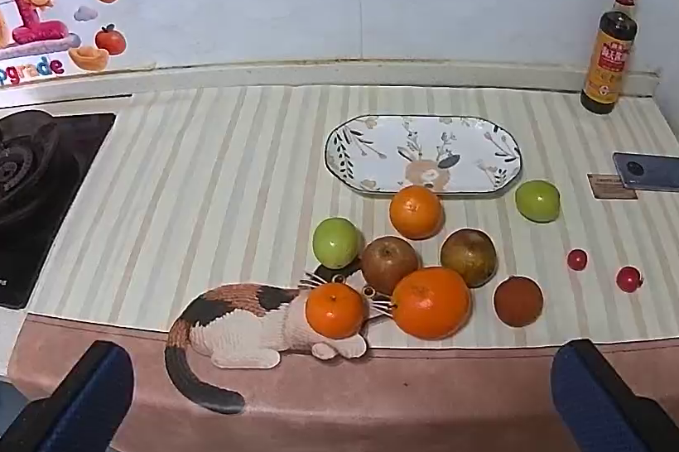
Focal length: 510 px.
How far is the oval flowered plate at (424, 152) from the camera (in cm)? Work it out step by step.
Real size ≈ 28.7 cm
Opposite edges: (324, 156), (522, 156)
Size in the image = 522 − 324 = 198 px
Depth = focal length × real size / size in the image = 510 × 28.7 / 198 = 73.9 cm
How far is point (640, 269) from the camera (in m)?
0.583
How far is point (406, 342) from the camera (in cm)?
54.7
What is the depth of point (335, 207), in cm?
68.4
